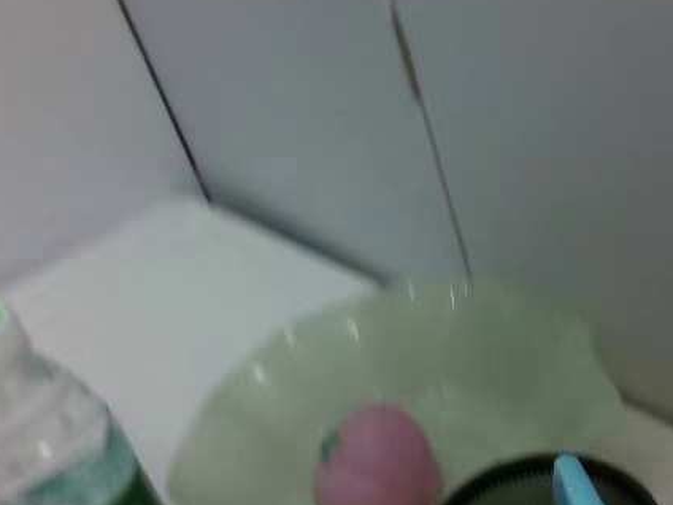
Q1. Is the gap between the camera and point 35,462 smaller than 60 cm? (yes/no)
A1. Yes

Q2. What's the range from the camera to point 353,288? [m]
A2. About 0.689 m

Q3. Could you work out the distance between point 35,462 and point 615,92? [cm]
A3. About 28.2 cm

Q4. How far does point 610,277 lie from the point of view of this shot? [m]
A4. About 0.450 m

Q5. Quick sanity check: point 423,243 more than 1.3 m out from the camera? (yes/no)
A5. No

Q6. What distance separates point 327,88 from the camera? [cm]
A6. About 58.5 cm

